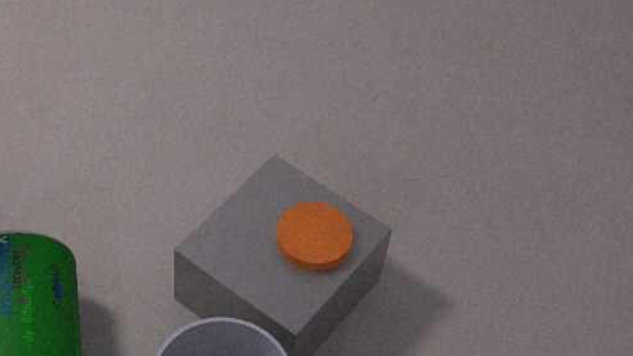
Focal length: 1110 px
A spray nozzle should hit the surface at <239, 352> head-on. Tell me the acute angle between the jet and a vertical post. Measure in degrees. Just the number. 88
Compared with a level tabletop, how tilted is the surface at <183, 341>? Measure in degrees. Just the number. 88
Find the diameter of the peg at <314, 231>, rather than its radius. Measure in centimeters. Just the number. 4.2
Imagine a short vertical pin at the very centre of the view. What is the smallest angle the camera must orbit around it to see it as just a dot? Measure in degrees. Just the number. 39
